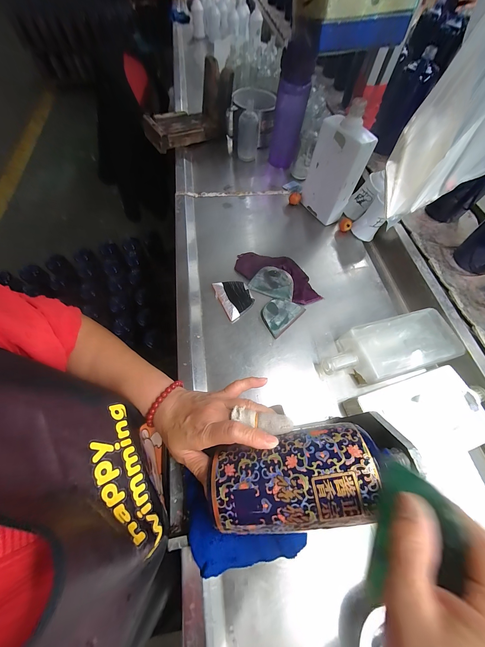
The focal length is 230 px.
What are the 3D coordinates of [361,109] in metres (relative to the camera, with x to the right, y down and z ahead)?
(0.203, -0.366, 0.396)

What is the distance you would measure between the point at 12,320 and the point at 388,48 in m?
0.646

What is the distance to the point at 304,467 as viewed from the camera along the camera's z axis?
0.681ft

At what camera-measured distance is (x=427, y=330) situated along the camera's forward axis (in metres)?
0.382

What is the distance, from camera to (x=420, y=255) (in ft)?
1.546

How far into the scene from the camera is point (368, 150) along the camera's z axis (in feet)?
1.381

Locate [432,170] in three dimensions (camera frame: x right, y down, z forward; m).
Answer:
(0.244, -0.196, 0.298)

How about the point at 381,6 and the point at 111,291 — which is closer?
the point at 381,6

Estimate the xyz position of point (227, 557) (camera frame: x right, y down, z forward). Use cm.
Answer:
(-1.6, 24.2, 24.0)

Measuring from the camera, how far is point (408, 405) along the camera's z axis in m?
0.322

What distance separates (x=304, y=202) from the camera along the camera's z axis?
0.574 metres

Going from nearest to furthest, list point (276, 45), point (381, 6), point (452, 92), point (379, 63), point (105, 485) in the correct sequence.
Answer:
point (105, 485) → point (452, 92) → point (381, 6) → point (379, 63) → point (276, 45)

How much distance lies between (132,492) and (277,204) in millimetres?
614

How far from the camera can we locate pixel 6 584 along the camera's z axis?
0.136m

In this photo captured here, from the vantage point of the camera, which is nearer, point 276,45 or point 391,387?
point 391,387

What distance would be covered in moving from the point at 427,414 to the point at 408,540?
21.9cm

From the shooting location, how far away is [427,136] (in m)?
0.288

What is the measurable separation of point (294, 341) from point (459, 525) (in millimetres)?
282

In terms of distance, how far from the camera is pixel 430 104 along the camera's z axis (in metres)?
0.271

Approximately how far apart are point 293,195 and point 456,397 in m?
0.506

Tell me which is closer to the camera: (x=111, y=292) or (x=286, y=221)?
(x=286, y=221)

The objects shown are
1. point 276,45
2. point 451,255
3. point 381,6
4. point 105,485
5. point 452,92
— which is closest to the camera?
point 105,485

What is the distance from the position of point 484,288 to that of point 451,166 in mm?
261
